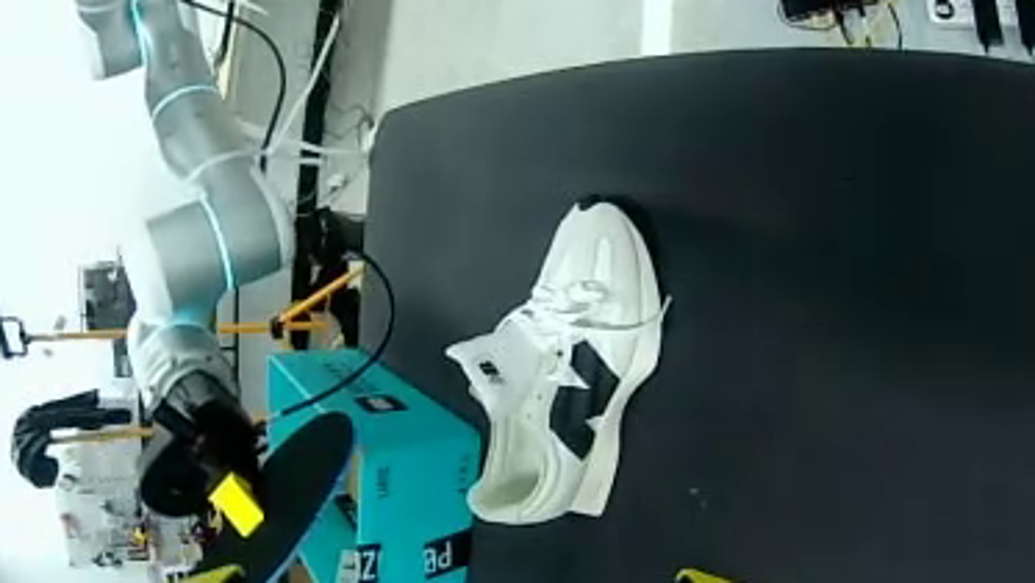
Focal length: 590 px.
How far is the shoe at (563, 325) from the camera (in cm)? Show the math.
Real size ≈ 27.9 cm
Opposite edges: (493, 520), (607, 205)
Apparent size = √((607 − 493)² + (520 − 205)²) = 335 px
Depth = focal length × real size ÷ apparent size = 590 × 27.9 ÷ 335 = 49.1 cm
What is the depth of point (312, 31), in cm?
303.1
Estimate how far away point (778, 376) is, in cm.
36.9
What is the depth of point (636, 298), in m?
0.44
